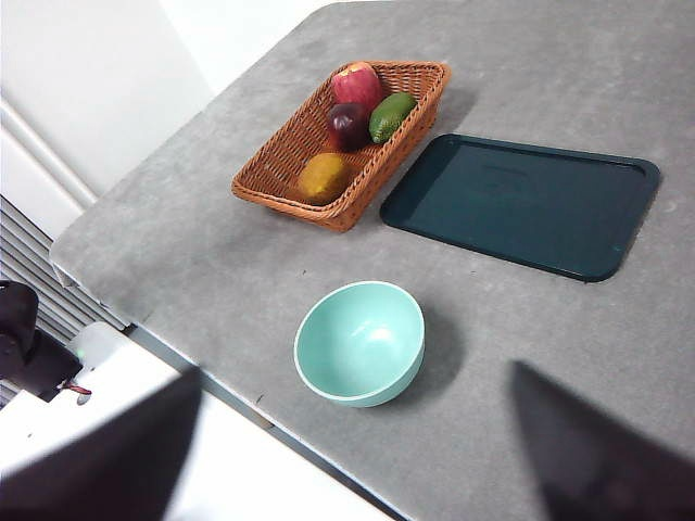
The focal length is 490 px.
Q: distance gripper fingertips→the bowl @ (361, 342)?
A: 36.1 cm.
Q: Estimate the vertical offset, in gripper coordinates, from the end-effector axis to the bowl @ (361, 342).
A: Down 17.8 cm.
